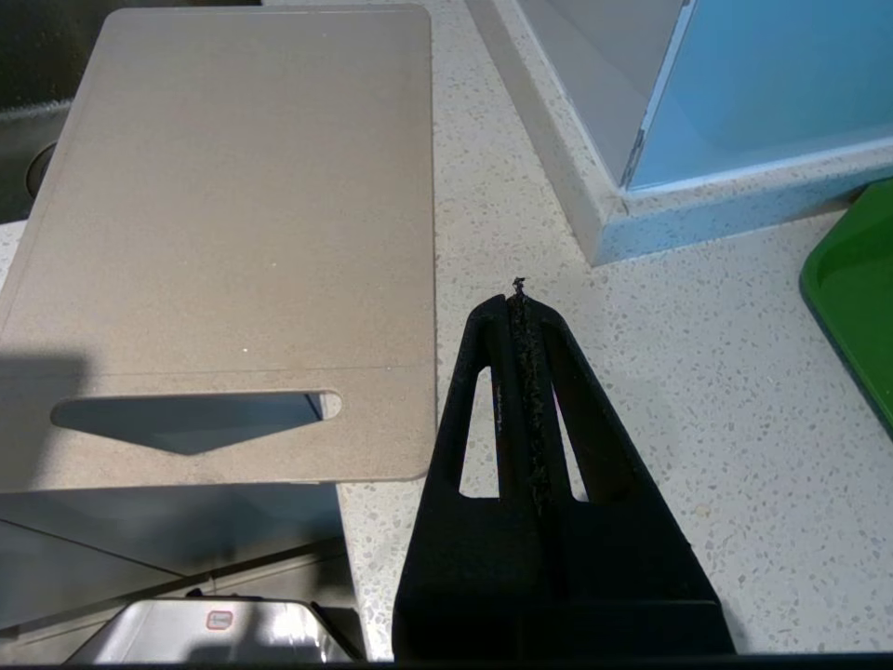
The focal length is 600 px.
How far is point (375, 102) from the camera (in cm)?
42.4
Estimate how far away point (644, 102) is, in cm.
28.1
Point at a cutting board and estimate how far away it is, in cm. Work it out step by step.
Pixel: (231, 232)
Opposite edges: (16, 252), (433, 245)
Size in pixels = √((433 - 16)² + (252 - 245)²) = 417 px
Actual size ≈ 25.7 cm
Depth = focal length × actual size / size in pixels = 600 × 25.7 / 417 = 37.0 cm
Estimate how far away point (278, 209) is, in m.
0.38
